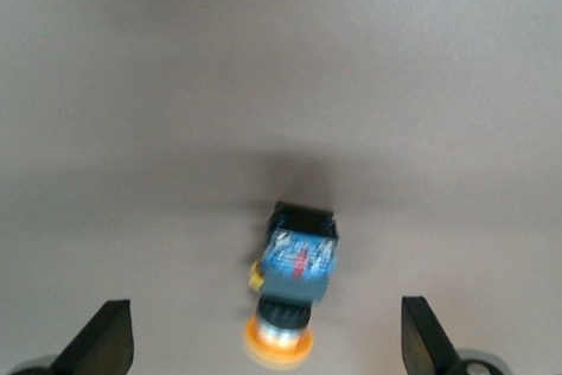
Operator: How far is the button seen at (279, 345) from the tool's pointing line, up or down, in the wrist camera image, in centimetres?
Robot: 5.7cm down
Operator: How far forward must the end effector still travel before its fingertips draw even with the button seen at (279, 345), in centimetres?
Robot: 6.8cm
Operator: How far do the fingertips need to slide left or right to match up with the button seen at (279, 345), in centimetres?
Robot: 0.2cm to the right
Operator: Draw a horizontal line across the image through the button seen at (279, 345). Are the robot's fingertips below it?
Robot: no
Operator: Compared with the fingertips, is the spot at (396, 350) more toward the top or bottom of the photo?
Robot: bottom
